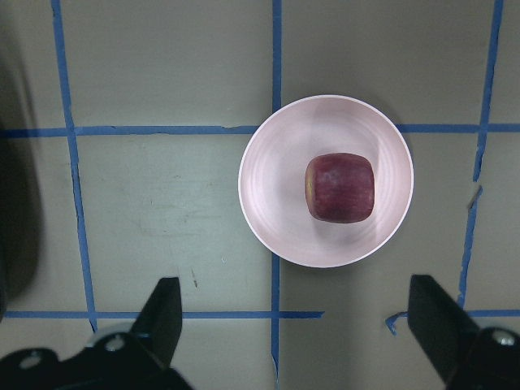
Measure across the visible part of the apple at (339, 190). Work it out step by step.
Physical span ≈ 7.2 cm
Opposite edges: (339, 153), (339, 223)
Span in pixels = 223 − 153 = 70 px
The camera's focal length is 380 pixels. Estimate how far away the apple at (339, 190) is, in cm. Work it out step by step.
Distance = focal length × physical span ÷ span in pixels = 380 × 7.2 ÷ 70 = 39.1 cm
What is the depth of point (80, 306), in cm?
49.2
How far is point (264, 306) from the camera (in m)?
0.49
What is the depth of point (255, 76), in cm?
42.7
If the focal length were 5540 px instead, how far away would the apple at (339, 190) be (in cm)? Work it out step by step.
Distance = focal length × physical span ÷ span in pixels = 5540 × 7.2 ÷ 70 = 569.8 cm
